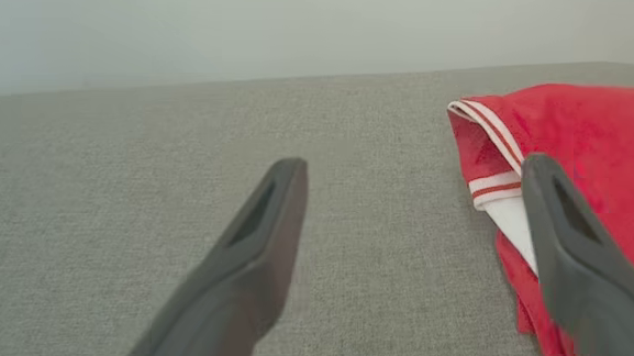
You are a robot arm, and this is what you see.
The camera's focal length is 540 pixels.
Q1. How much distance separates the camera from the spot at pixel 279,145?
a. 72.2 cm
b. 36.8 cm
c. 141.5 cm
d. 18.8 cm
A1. b

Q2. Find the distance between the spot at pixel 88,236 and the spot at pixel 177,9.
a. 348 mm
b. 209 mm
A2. a

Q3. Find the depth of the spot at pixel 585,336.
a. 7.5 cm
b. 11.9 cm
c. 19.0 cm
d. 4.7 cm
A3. a

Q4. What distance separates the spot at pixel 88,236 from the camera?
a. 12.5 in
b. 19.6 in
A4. a

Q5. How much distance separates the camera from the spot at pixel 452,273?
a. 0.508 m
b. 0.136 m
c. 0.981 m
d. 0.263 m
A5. d

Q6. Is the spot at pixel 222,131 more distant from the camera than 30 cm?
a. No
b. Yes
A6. b

